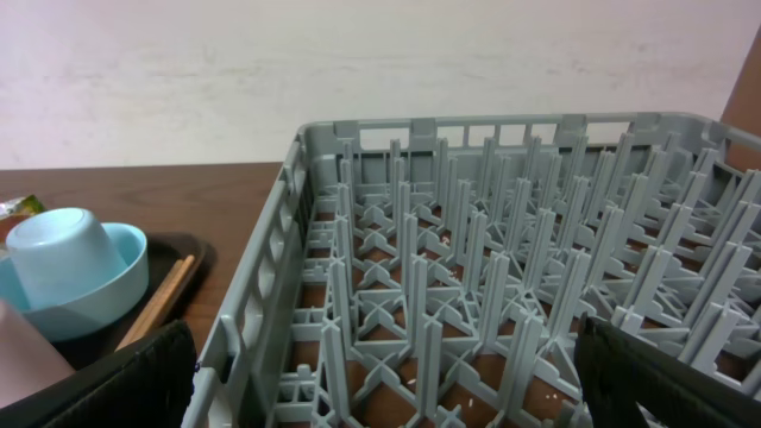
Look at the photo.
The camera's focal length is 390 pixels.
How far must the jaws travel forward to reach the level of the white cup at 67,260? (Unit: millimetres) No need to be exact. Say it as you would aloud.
one hundred seventy-three millimetres

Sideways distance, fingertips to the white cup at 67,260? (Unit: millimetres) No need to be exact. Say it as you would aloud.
left: two hundred thirty-four millimetres

